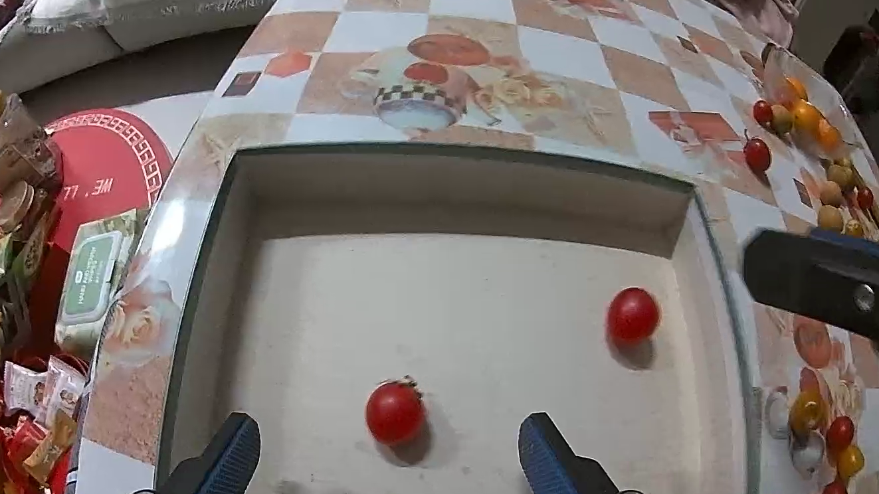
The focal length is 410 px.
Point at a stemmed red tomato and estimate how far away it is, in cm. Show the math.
Position in the image: (395, 412)
Edges: (365, 420), (425, 406)
Span in the image = sqrt((425 - 365)^2 + (420 - 406)^2) = 62 px
True span ≈ 2.0 cm
Distance = focal length * true span / span in the image = 410 * 2.0 / 62 = 13.2 cm
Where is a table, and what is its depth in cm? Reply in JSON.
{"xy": [571, 74], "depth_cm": 21.9}
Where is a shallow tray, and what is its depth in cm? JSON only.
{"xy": [452, 154], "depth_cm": 15.4}
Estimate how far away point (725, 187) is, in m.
0.187
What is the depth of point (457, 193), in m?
0.172
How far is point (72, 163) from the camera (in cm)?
47.5
